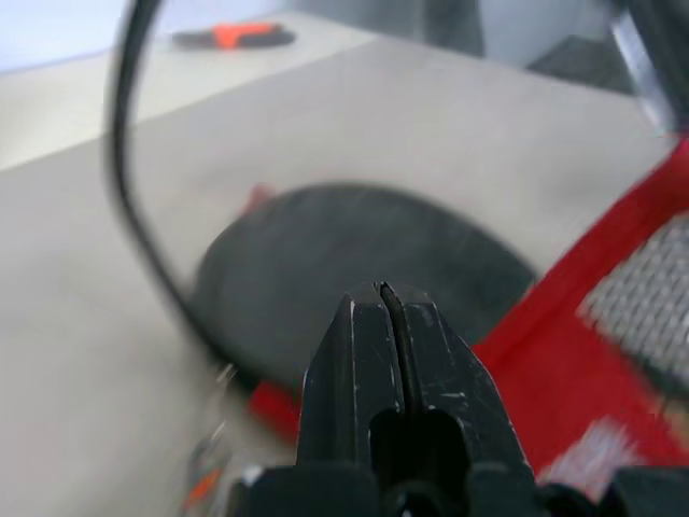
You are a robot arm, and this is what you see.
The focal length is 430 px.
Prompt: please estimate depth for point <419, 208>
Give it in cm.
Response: 28.8

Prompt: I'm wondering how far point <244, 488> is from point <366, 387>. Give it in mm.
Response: 21

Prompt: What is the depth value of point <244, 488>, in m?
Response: 0.050

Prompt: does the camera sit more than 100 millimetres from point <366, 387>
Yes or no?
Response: no

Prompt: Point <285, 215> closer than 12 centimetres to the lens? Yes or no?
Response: no

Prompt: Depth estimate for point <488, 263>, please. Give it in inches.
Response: 9.5

